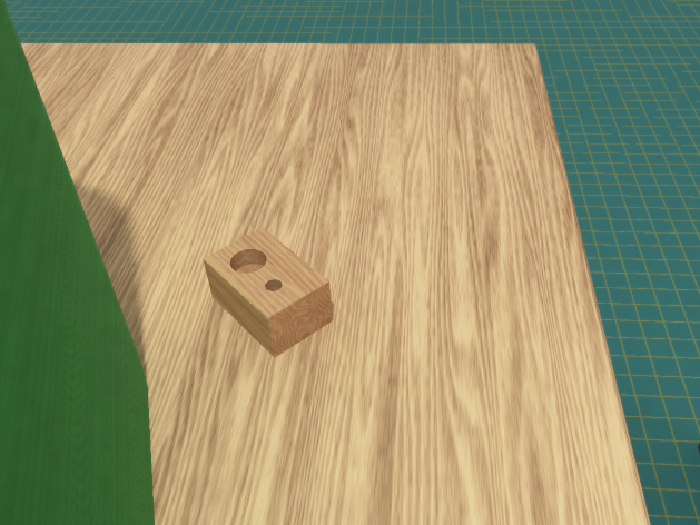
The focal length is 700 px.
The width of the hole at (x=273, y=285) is 0.009 m.
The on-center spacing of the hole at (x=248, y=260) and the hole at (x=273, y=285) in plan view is 0.026 m.
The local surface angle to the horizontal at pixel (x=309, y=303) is 90 degrees.
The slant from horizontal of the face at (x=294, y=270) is 0 degrees.
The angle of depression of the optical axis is 42 degrees.
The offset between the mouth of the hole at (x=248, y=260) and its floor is 0.011 m.
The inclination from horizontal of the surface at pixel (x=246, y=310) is 90 degrees.
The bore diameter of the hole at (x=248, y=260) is 0.020 m.
